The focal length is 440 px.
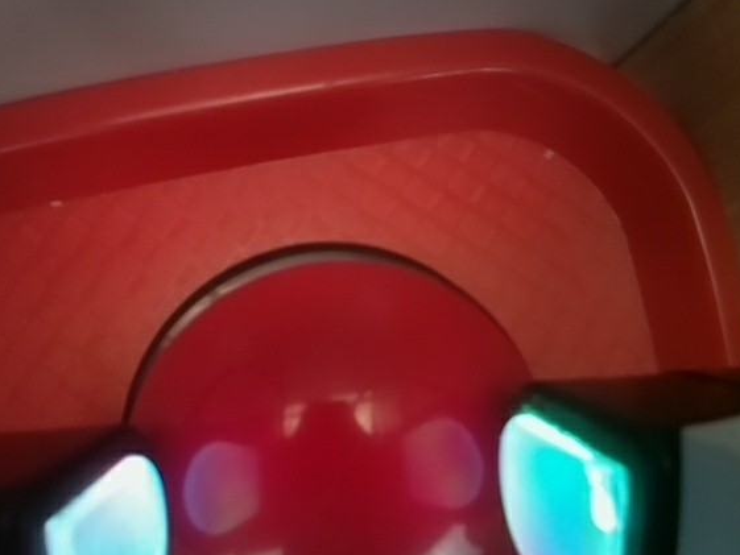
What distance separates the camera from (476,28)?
10.3 centimetres

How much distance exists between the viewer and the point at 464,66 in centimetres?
10.0

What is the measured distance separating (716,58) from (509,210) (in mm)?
58

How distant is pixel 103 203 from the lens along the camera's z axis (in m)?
0.10

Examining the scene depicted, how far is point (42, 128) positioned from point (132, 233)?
30mm

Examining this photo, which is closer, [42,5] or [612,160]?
[42,5]

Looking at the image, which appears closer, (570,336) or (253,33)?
(253,33)

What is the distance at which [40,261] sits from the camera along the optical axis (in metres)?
0.10

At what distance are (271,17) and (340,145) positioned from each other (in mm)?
32

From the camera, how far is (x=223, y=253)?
0.10 metres

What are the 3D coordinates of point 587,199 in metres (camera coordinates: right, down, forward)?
(0.057, -0.020, 0.116)

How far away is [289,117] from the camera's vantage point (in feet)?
0.33

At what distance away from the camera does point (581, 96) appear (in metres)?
0.10

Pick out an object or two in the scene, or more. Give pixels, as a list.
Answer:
- red button [326, 409]

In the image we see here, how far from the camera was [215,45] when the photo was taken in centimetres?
9.1

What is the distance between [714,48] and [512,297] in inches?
2.91

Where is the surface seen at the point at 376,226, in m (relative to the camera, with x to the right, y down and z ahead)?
(0.002, -0.013, 0.109)

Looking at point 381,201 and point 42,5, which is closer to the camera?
point 42,5
